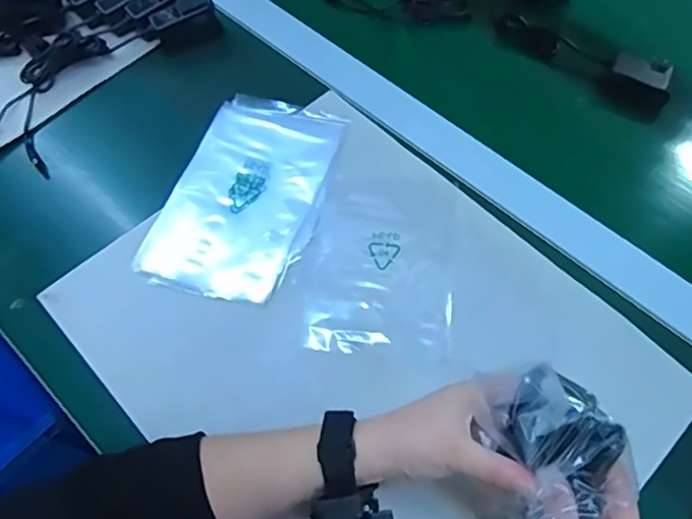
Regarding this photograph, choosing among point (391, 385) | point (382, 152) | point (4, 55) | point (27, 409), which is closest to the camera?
point (391, 385)

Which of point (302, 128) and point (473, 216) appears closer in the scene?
point (473, 216)

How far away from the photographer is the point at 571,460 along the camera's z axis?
30.9 centimetres

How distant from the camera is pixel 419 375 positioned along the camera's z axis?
0.48 m

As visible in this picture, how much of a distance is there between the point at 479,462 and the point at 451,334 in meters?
0.16

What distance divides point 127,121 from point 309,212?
262 mm

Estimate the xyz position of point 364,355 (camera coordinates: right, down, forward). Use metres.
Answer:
(0.017, 0.083, 0.491)

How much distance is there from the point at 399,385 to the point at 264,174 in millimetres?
253

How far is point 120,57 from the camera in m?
0.67

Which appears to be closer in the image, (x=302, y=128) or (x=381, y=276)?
(x=381, y=276)

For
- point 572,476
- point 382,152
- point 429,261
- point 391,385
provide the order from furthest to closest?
point 382,152
point 429,261
point 391,385
point 572,476

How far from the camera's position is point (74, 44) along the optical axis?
0.65m

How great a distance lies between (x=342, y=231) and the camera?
0.55 meters

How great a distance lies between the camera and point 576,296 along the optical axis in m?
0.51

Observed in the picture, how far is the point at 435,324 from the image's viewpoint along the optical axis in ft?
1.65

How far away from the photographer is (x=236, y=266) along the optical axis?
534 mm

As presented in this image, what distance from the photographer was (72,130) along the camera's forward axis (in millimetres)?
647

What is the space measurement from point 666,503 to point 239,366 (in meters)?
0.35

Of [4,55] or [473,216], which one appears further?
[4,55]

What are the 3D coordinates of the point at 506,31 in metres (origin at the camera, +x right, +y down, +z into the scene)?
(0.197, -0.280, 0.686)

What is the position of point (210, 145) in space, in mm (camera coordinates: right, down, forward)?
(-139, -118, 599)

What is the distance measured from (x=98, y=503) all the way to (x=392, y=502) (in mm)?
204

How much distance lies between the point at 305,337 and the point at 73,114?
37.7 centimetres
